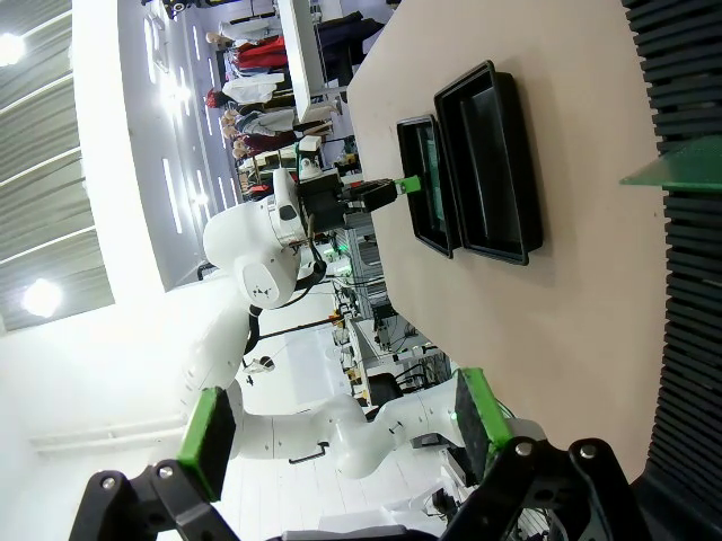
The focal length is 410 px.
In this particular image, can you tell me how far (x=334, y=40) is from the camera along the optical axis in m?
2.312

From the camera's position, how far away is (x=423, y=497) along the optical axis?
1268mm

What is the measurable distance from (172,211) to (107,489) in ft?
16.478

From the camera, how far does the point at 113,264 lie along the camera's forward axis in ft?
12.011

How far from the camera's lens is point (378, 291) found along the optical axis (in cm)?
277.1

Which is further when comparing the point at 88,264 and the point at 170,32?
the point at 170,32

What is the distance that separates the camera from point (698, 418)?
0.601ft

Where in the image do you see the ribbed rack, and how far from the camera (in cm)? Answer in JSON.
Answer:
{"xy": [688, 293], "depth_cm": 18.6}

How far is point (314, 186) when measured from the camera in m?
0.601

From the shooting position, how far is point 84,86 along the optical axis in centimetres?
317.9

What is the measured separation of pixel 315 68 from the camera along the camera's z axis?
169.8 cm

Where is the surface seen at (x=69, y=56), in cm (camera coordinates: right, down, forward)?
(-321.3, -245.3, 317.4)

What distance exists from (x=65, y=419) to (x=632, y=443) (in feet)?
17.679

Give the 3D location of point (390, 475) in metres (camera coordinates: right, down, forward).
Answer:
(0.268, 1.794, 3.458)

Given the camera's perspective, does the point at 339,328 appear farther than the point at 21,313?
No

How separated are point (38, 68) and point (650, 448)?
212.79 inches

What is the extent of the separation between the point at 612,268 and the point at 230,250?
514 millimetres

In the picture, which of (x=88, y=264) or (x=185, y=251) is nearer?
(x=88, y=264)
